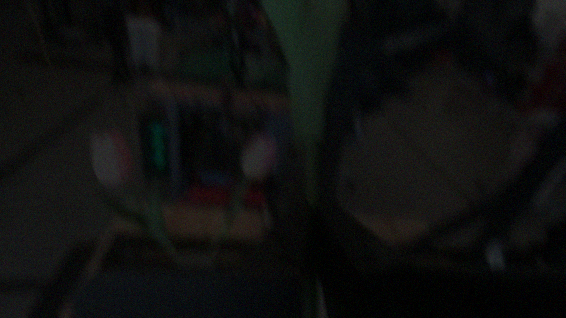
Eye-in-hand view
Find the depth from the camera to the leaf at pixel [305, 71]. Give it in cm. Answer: Around 10.9 centimetres.
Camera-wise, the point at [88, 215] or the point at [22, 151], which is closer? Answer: That would be the point at [88, 215].
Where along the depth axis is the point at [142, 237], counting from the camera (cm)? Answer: About 55.6 centimetres.
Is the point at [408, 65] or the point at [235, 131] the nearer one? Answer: That would be the point at [408, 65].
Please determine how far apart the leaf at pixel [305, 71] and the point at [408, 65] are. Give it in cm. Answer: It comes to 18.2 centimetres.
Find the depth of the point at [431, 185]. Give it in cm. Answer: 262.2 centimetres, roughly.
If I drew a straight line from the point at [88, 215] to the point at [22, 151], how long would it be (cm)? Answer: My estimate is 97.1 centimetres.
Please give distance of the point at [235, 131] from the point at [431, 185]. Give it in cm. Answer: It comes to 185.8 centimetres.
